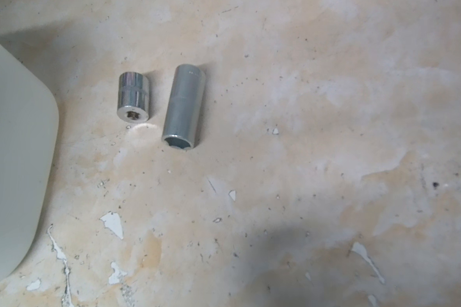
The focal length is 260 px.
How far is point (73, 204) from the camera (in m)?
0.18
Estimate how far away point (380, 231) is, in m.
0.13
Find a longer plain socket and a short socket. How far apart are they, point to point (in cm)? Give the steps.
Longer plain socket: pixel (188, 85), depth ≈ 15.7 cm
Short socket: pixel (133, 98), depth ≈ 16.6 cm
Offset across the image ≈ 3.6 cm
Depth offset = 16.6 - 15.7 = 0.9 cm
Straight-line distance = sqrt(offset across the image^2 + depth offset^2) = sqrt(3.6^2 + 0.9^2) = 3.7 cm
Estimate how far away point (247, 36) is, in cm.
17.8
